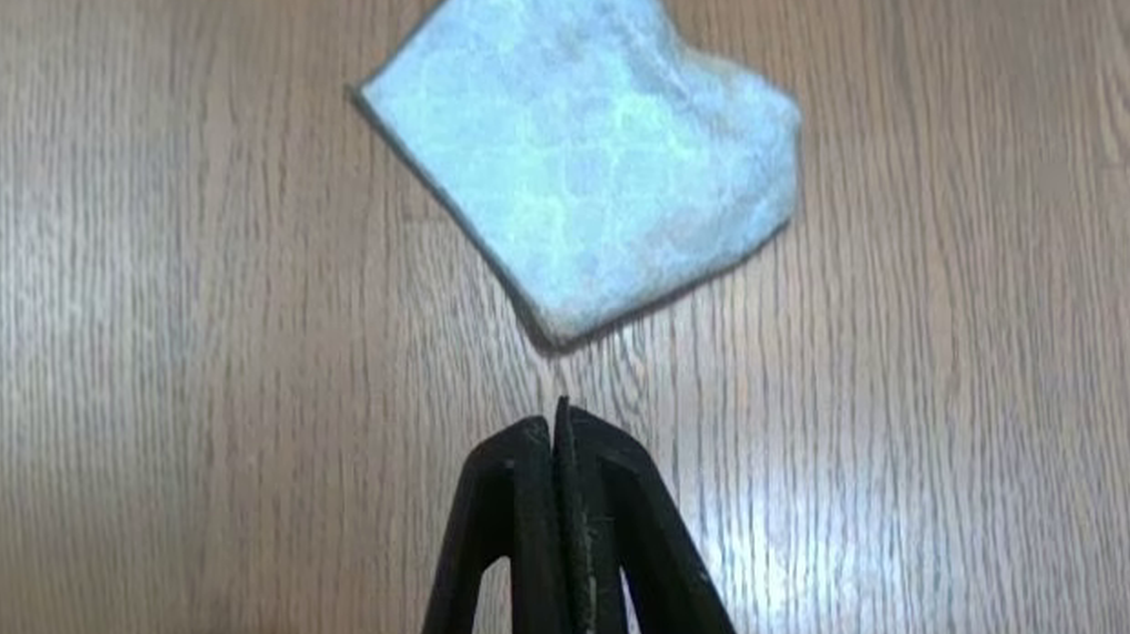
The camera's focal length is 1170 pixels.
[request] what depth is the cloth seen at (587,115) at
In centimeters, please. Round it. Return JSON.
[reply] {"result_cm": 64}
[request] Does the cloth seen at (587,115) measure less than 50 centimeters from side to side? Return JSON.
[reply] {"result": true}
